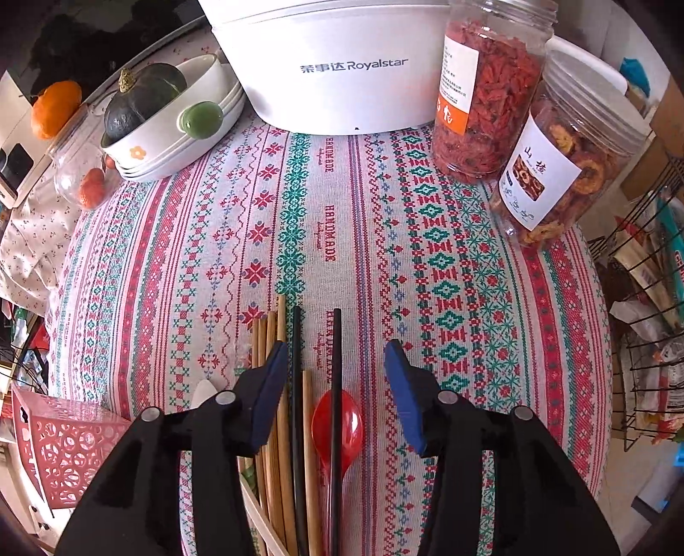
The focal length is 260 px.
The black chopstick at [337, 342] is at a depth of 14.0 cm.
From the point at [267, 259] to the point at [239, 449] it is 12.3 cm.
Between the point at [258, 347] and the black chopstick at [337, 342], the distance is 4.5 cm.
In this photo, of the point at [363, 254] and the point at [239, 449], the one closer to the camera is the point at [239, 449].
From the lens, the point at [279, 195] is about 18.2 cm away.
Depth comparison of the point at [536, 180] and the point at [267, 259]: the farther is the point at [267, 259].
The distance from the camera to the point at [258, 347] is 14.3 cm.
